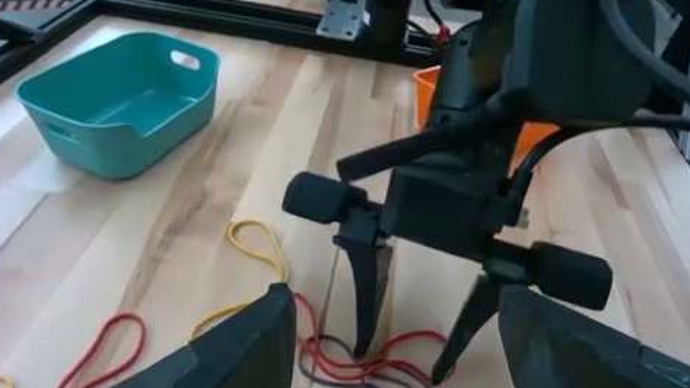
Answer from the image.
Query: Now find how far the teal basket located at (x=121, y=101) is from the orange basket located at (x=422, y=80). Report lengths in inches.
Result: roughly 11.6 in
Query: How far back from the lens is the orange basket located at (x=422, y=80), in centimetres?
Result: roughly 46.2 cm
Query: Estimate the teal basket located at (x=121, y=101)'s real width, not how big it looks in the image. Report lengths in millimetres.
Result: roughly 160 mm
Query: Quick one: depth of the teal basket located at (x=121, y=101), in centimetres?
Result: roughly 45.7 cm
